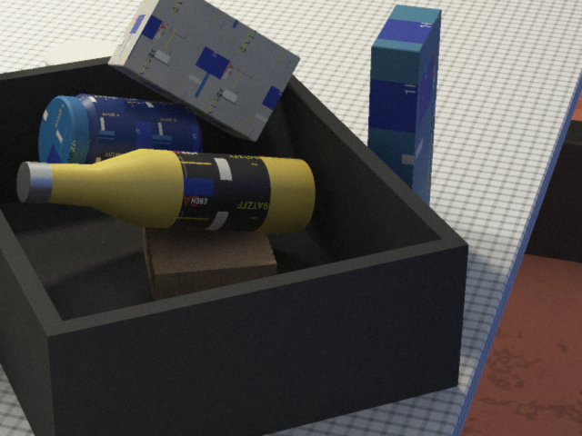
What's the range from the camera to the box seen at (406, 94)? Answer in centimetres. Leave out the unit. -> 122.4
Tell me how far into the scene the bottle seen at (181, 190) sits, measured from the camera. Answer in centimetres. Leave out the unit. -> 119.9
Please tell me the depth of the point at (272, 329) as seen from the camera. Answer in centimetres. Leave out the unit. -> 106.3
Checking: how far is the point at (391, 356) from my camera right now? Answer in centimetres. Leave out the unit. -> 111.8
